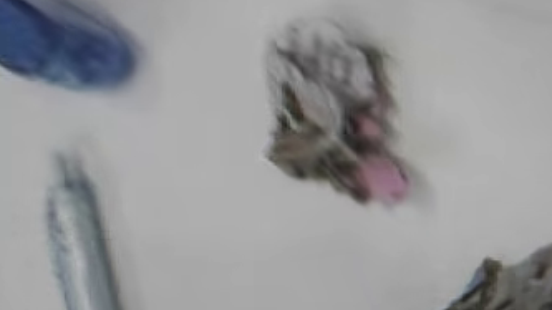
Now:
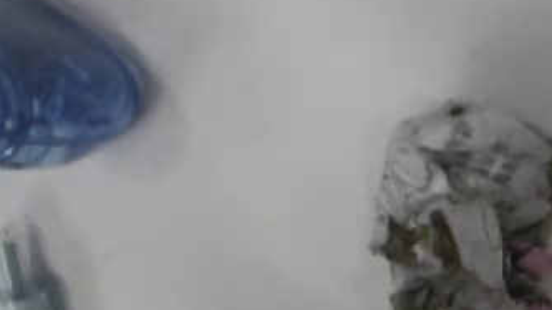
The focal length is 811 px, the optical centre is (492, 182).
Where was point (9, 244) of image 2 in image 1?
[61, 158]
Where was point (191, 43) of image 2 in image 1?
[162, 24]
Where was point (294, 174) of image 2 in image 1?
[226, 98]
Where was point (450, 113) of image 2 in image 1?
[294, 29]
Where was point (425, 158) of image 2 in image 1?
[279, 55]
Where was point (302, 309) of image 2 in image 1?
[238, 186]
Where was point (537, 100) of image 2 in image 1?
[369, 31]
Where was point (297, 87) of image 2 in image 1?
[224, 42]
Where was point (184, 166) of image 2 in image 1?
[162, 101]
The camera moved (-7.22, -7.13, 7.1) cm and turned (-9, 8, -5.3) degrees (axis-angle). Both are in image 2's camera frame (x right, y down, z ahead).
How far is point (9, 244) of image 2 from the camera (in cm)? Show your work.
In image 1: (61, 158)
Lens distortion: small
With the camera's turn undone = (61, 158) rotated by (9, -8, 5.3) degrees = (-98, -30)
Parallax in y = -30 - 244 = -274 px
Pixels from centre = -30 - 182 = -212 px
Depth = (focal length * move down - pixels from centre * move ahead) / parallax = (811 * (-7.13) - (-212) * 7.1) / (-274) = (-5782.43 - (-1505.2)) / (-274) = -4277.23 / (-274) = 15.6 cm
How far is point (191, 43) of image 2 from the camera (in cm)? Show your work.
In image 1: (162, 24)
Lens distortion: small
With the camera's turn undone = (162, 24) rotated by (9, -8, 5.3) degrees = (25, -170)
Parallax in y = -170 - 43 = -213 px
Pixels from centre = -170 - 182 = -352 px
Depth = (focal length * move down - pixels from centre * move ahead) / parallax = (811 * (-7.13) - (-352) * 7.1) / (-213) = (-5782.43 - (-2499.2)) / (-213) = -3283.23 / (-213) = 15.4 cm
